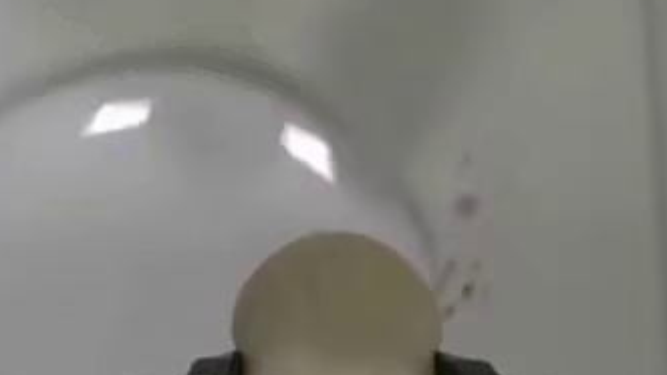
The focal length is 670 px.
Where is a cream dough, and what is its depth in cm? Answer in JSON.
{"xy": [337, 311], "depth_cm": 22.7}
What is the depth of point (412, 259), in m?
0.408
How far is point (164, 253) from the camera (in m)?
0.388
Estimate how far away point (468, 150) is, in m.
0.440
